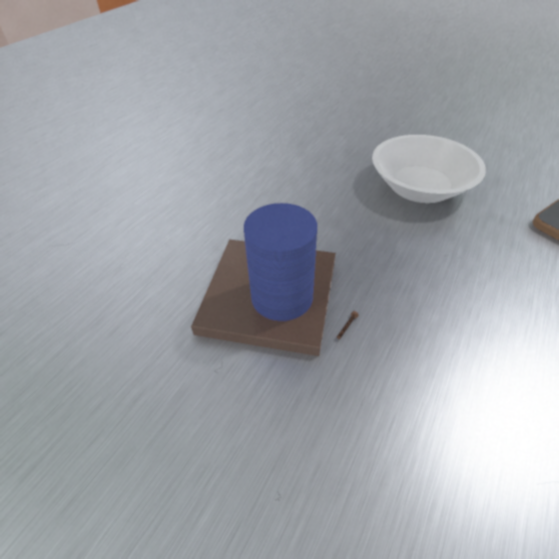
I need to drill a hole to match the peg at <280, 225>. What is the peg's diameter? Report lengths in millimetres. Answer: 41
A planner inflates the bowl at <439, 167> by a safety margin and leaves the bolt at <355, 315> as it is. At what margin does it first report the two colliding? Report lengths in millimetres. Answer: 123
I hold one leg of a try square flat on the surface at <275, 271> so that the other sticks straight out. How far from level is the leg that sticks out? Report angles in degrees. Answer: 0
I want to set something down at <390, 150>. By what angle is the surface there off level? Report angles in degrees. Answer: 52
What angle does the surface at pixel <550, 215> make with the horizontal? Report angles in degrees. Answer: 0
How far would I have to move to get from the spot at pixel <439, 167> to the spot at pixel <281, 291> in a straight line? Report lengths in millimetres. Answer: 236
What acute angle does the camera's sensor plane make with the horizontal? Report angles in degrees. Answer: 42
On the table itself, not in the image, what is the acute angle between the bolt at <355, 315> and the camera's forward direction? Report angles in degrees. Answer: 36
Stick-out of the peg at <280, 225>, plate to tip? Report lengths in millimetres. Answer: 61
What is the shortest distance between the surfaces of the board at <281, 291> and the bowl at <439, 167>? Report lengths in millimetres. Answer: 86
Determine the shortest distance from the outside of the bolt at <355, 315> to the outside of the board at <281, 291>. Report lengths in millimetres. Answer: 9
